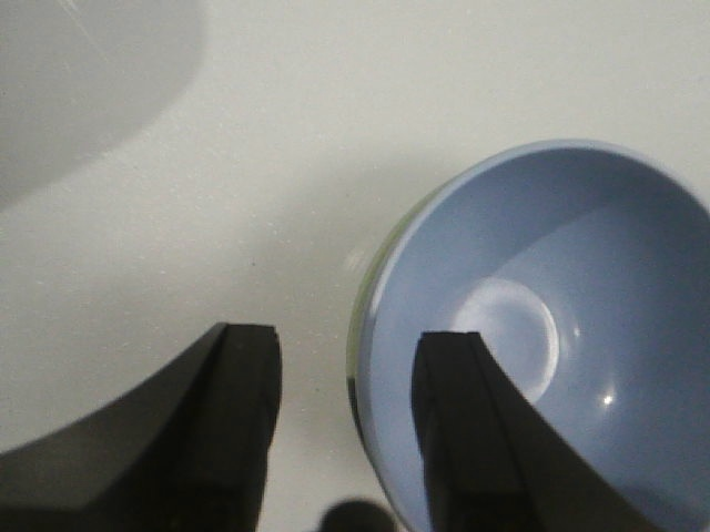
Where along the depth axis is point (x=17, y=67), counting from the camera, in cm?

Around 22 centimetres.

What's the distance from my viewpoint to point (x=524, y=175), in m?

I'd estimate 0.18 metres.

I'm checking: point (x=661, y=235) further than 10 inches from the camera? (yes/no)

no

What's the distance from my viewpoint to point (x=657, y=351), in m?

0.20 metres or so.

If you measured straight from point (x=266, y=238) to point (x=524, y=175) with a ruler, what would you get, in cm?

10 centimetres or so.

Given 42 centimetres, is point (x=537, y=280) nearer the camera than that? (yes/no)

yes

